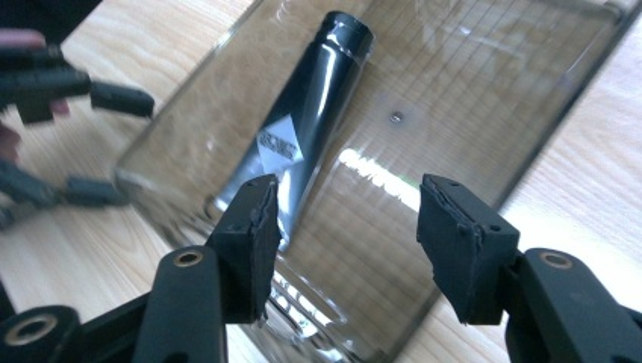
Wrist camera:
depth offset point <376, 86> relative to point <529, 285>:
161 millimetres.
distance camera to point <468, 283>:
74 millimetres.
farther one between point <268, 105> and the tube seen at <314, 114>:
Point <268, 105>.
distance point <239, 241> to the tube seen at <314, 114>:
138 millimetres.
